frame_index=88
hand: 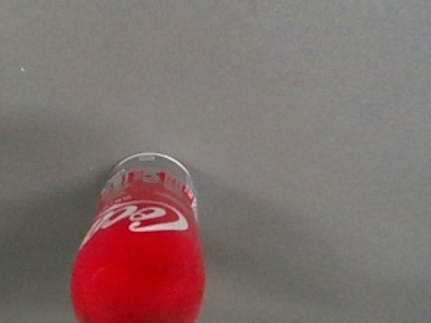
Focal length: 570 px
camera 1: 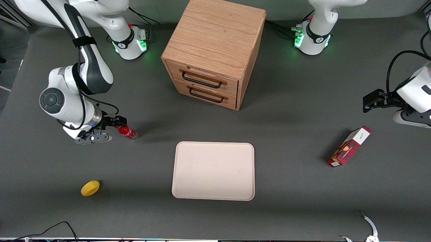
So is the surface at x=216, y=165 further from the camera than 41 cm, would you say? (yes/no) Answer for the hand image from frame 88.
No.

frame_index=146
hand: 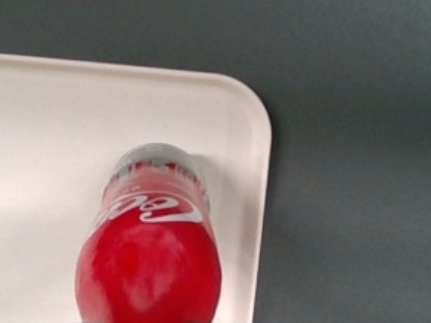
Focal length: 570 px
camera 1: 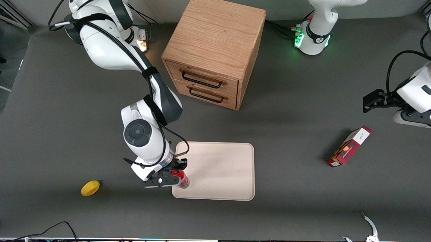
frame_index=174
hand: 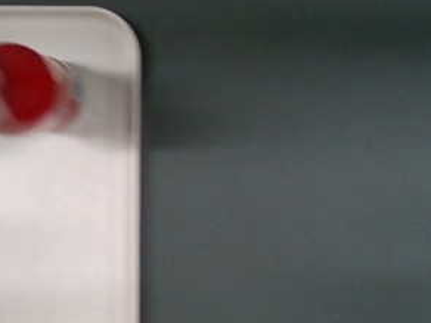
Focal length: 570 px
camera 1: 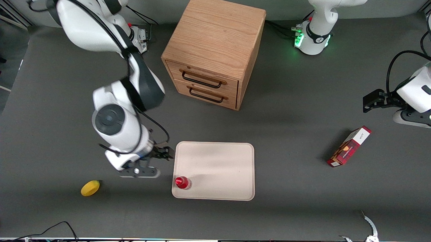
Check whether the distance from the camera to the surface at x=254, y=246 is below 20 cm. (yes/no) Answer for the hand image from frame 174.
No.

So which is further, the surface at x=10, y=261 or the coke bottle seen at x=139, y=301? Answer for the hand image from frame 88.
Farther: the surface at x=10, y=261

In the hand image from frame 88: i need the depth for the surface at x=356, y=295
That's 34.8 cm.

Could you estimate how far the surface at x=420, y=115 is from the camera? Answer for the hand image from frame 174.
The depth is 43.6 cm.

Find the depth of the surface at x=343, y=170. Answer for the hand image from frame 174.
Depth: 43.3 cm.

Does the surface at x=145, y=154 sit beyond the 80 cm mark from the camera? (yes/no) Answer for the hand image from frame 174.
No.

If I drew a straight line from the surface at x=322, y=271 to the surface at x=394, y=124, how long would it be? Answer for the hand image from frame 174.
I'd say 12.3 cm.

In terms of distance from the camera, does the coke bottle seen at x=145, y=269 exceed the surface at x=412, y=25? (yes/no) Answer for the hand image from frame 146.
No.

